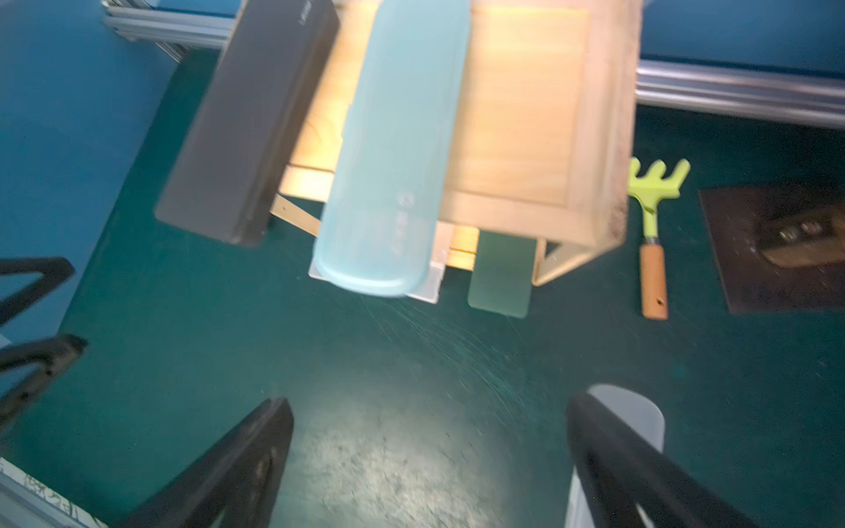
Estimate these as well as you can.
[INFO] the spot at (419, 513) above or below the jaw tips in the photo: below
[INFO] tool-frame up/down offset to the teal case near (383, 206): up 2.7 centimeters
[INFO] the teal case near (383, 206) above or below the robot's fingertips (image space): above
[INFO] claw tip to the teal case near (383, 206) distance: 12.8 centimeters
